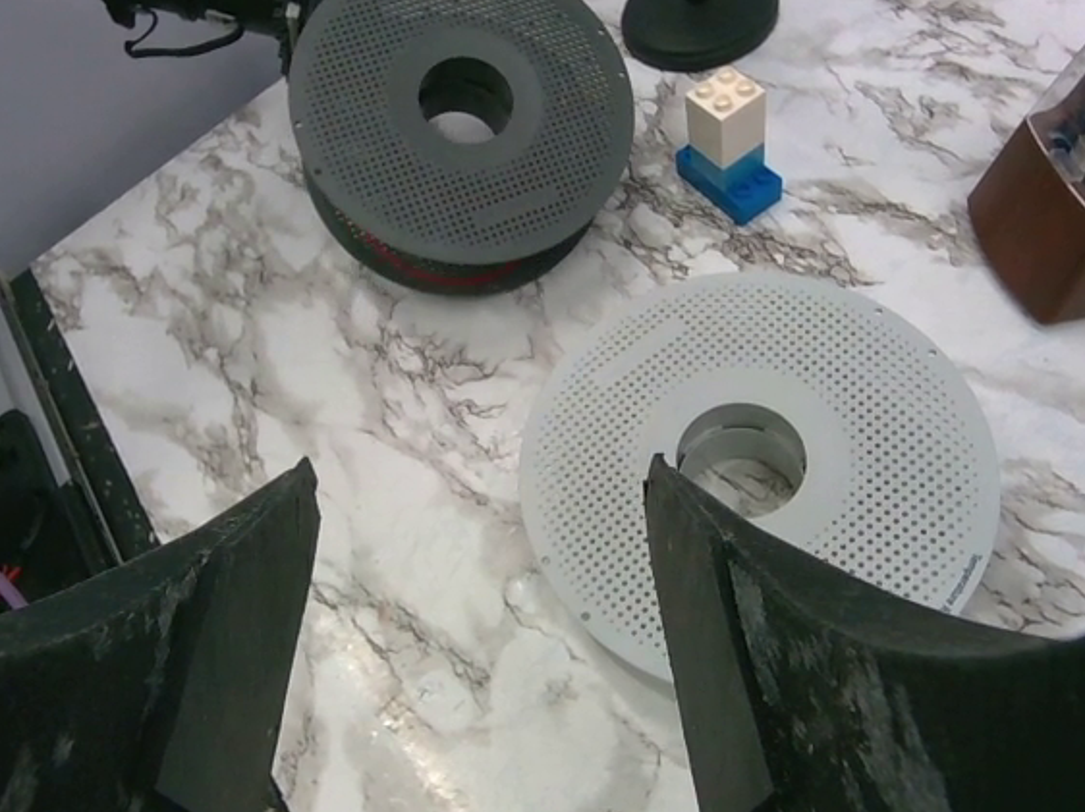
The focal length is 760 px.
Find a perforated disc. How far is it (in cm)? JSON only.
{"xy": [435, 33], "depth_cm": 44.2}
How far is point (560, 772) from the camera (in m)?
0.349
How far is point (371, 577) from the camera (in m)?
0.422
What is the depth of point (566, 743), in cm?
35.5
